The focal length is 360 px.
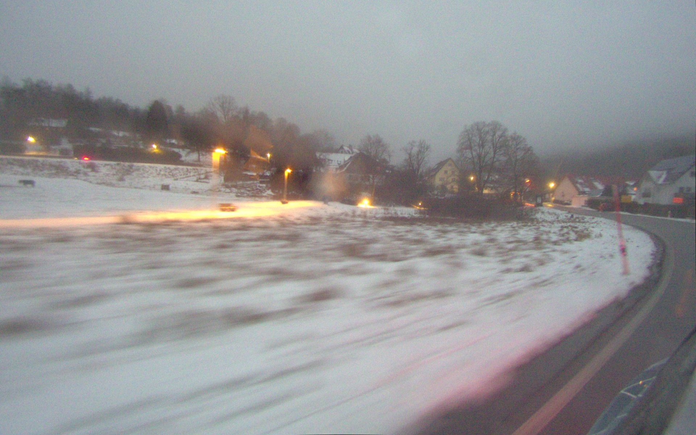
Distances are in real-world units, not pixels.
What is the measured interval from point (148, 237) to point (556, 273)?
11651 mm

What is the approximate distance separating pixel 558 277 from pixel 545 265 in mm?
1469

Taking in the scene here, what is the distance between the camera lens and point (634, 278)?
26.7 ft

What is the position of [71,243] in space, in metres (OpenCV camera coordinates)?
(-7.68, 0.80, 10.15)

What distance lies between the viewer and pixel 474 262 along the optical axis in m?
9.00

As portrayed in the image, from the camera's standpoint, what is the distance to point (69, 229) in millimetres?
13112

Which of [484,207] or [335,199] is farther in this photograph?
[335,199]

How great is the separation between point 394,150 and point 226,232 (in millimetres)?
62879

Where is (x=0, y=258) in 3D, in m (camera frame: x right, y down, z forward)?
(-7.17, 0.90, 7.52)

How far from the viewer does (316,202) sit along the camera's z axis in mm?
57051

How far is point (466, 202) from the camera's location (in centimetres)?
6102

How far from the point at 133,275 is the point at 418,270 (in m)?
5.50

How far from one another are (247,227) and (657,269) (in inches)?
611

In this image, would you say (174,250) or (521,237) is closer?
(174,250)

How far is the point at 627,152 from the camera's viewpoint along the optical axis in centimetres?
914

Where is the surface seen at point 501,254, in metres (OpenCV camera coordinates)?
(4.72, 1.18, 10.71)

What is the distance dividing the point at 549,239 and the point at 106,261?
53.8 ft

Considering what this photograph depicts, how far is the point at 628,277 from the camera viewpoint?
27.4ft

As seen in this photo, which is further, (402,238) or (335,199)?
(335,199)

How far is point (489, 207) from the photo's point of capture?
54.5 m

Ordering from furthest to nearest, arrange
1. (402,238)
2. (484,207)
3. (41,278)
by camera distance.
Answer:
(484,207), (402,238), (41,278)

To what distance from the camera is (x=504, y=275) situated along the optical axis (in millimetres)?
8103

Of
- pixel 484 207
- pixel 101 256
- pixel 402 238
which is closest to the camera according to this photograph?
pixel 101 256
